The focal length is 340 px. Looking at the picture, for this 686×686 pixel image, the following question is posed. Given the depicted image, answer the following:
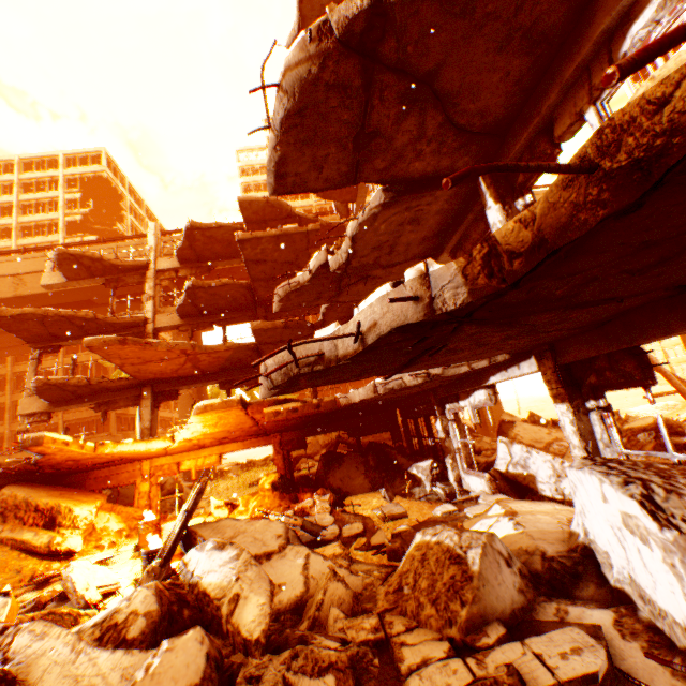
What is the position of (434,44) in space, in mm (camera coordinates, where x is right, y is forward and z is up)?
(939, 3514, 3058)

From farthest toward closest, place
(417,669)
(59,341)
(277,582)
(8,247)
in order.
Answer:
(8,247) > (59,341) > (277,582) > (417,669)

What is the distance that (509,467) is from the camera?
8.26m

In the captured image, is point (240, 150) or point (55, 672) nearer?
point (55, 672)

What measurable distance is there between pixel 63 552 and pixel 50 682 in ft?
32.3

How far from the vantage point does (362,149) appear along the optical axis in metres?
4.64

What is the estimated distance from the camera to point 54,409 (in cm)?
1398

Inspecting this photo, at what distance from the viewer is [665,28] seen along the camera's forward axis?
3035 millimetres

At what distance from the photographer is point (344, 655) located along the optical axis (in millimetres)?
2928

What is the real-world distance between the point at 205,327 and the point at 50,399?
6397 millimetres

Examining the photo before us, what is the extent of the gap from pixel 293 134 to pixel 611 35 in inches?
135

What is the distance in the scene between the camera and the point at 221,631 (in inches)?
132

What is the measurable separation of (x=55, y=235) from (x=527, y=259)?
53.4 metres

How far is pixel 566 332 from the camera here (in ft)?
12.5

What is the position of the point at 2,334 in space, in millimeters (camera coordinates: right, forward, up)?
(-28587, 28812, 675)

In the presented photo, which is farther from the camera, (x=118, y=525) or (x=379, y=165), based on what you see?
(x=118, y=525)

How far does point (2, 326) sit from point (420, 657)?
58.7ft

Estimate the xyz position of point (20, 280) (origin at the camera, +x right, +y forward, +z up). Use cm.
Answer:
(-2213, 2356, 431)

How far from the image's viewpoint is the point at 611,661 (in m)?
2.86

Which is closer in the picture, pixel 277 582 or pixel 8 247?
pixel 277 582

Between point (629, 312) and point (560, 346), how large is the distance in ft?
3.64

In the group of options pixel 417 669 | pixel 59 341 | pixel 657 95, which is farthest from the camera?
pixel 59 341

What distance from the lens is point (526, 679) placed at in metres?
2.62
